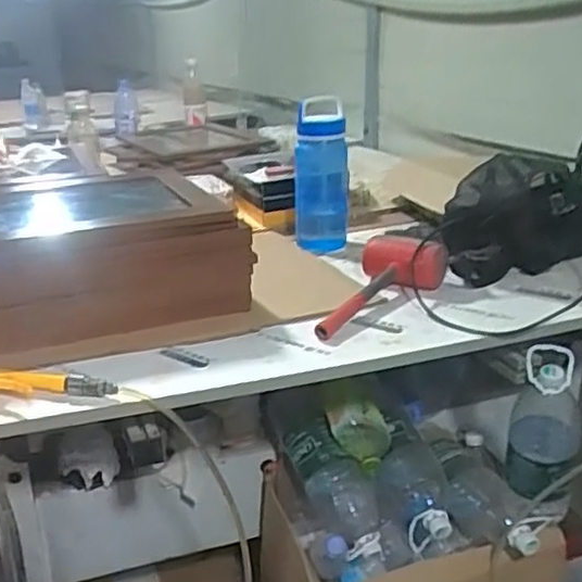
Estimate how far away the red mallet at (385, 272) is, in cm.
107.8
